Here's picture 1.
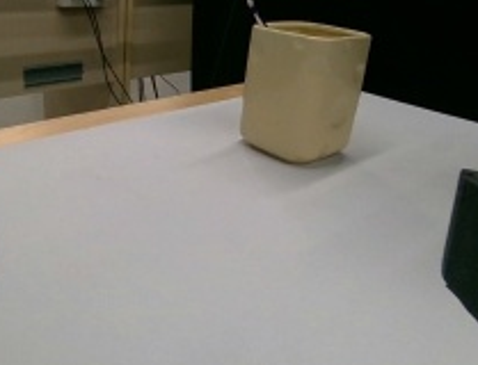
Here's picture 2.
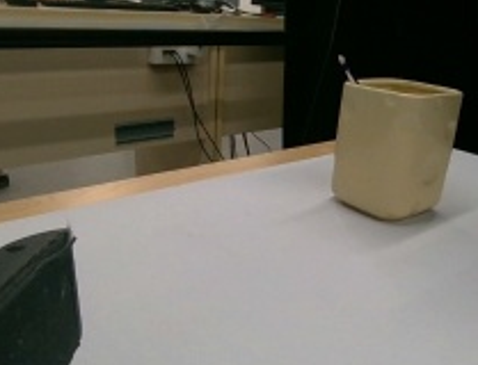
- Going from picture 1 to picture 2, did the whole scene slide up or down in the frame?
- Down
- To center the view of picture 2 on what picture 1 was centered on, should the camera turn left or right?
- Right
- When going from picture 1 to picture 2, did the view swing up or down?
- Up
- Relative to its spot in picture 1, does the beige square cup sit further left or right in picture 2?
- Right
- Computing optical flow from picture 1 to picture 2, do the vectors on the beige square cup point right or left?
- Right
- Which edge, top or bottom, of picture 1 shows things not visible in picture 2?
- Bottom
